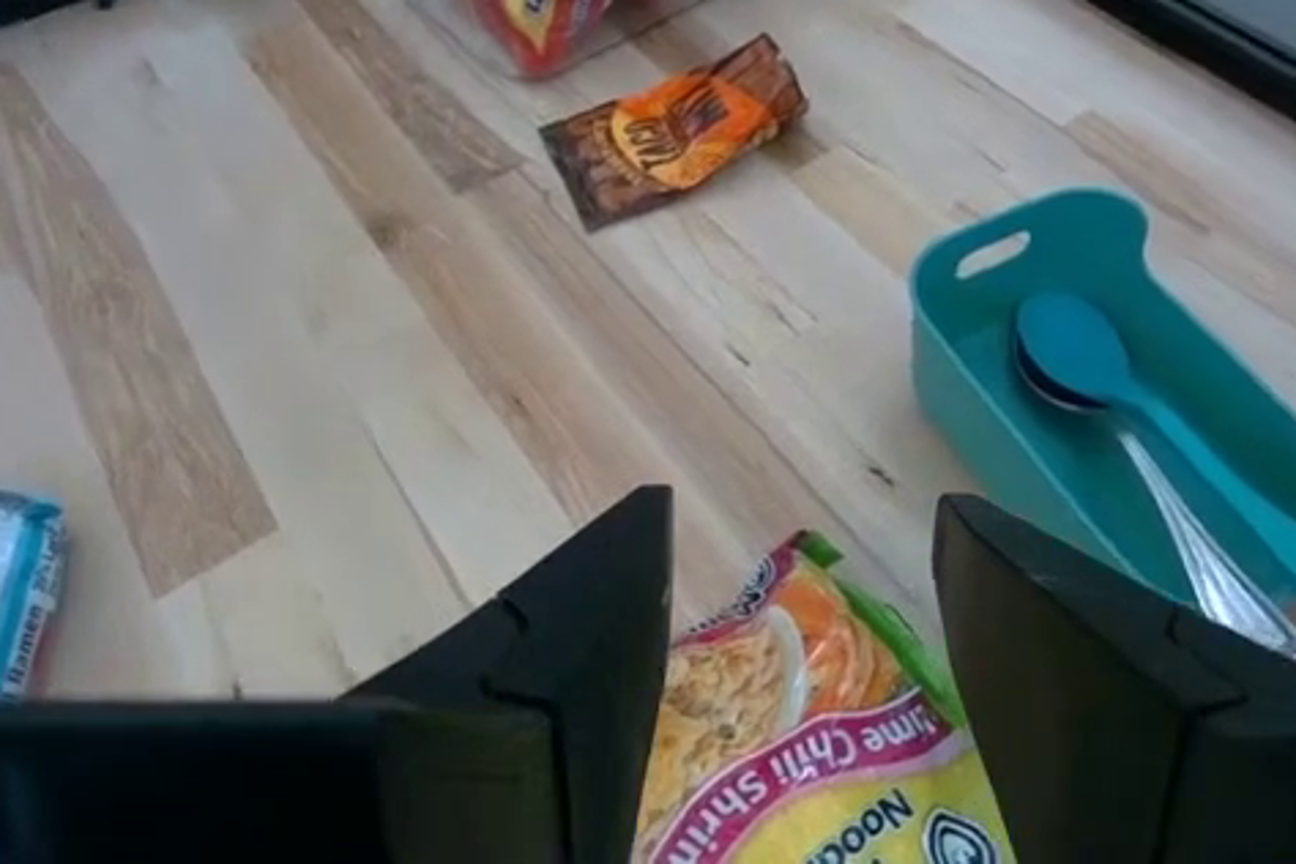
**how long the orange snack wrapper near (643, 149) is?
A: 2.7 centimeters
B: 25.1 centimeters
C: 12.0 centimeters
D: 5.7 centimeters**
C: 12.0 centimeters

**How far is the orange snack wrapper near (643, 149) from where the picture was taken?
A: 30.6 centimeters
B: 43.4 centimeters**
B: 43.4 centimeters

